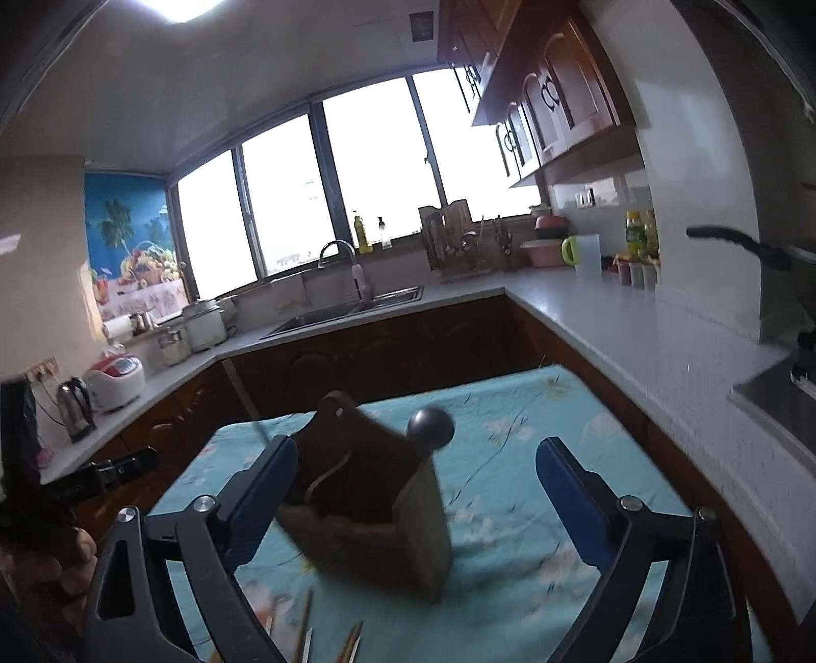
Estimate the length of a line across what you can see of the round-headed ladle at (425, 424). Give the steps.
Physical span: about 3.3 cm
Edges: (413, 414), (448, 443)
Span in pixels = sqrt((448 - 413)^2 + (443 - 414)^2) = 45 px
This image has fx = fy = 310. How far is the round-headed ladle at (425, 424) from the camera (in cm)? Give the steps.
Depth = focal length * physical span / span in pixels = 310 * 3.3 / 45 = 22.7 cm
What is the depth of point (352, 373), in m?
1.340
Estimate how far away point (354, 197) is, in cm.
184.4
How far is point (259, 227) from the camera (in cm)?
193.8
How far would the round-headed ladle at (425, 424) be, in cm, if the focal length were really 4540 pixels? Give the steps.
Depth = focal length * physical span / span in pixels = 4540 * 3.3 / 45 = 332.9 cm
